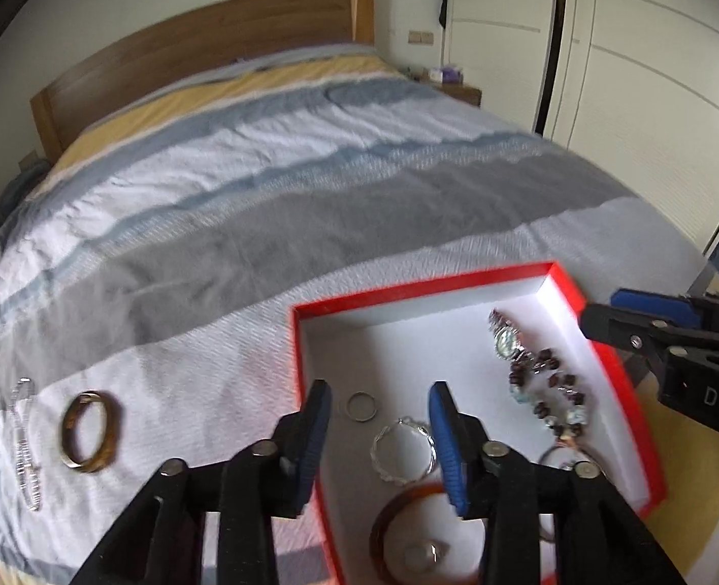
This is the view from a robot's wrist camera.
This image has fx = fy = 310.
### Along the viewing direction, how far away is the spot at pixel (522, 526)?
44 mm.

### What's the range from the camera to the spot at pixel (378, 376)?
201 mm.

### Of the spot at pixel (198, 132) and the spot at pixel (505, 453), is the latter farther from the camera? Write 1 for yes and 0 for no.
0

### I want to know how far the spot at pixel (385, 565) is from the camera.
121 mm.

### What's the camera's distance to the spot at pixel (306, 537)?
136 mm.

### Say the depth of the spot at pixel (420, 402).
189 mm.

